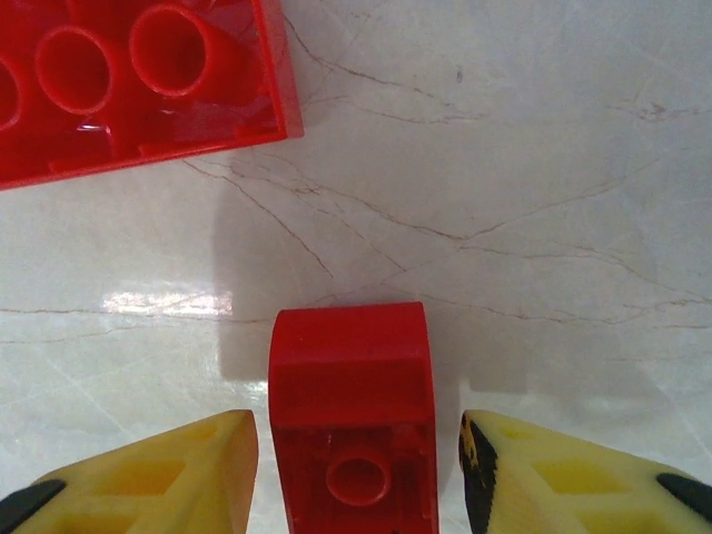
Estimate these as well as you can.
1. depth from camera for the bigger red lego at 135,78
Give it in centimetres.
7.2 cm.
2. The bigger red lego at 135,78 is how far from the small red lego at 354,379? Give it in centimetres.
6.6 cm.
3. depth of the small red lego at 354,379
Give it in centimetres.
8.5 cm.
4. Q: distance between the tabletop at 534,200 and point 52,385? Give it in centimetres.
12.7 cm.
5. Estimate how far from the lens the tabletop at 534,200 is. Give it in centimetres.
9.2 cm.
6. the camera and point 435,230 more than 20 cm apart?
No.
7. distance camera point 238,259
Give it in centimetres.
9.9 cm.
